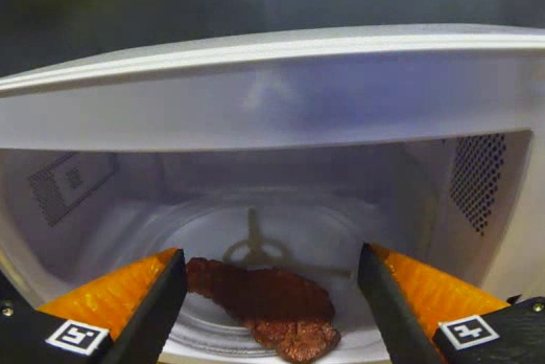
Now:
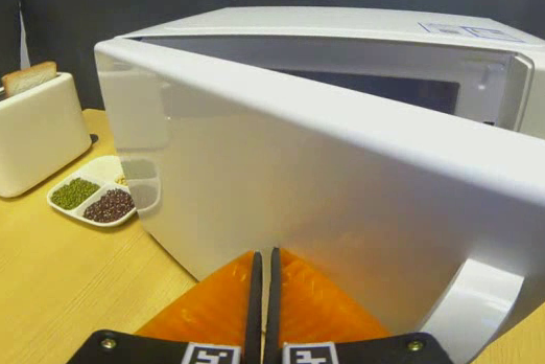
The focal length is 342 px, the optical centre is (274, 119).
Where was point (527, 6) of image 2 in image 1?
[506, 6]
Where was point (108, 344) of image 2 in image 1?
on the gripper
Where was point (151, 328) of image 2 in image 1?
on the gripper
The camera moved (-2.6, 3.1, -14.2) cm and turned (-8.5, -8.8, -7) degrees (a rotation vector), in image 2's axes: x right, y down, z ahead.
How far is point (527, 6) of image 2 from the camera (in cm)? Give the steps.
Match in image 1: (506, 6)
Lens distortion: too large to triangulate
Depth by eye ≈ 44.4 cm
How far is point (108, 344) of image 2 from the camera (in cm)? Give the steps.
Match in image 1: it moves with the camera, so can't triangulate
Depth by eye ≈ 6.2 cm
